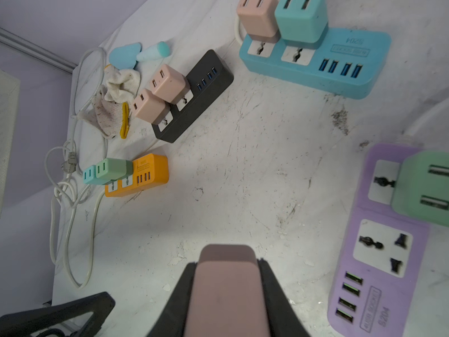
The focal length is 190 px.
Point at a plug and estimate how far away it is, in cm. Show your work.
Location: (435, 178)
Edge pixels: (425, 220), (443, 152)
Size in pixels = sqrt((443 - 425)^2 + (220 - 152)^2) = 70 px
Real size: about 3.9 cm
Distance from the camera = focal length * real size / size in pixels = 190 * 3.9 / 70 = 10.6 cm
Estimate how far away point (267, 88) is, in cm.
26.3
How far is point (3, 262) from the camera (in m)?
0.515
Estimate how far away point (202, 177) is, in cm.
30.4
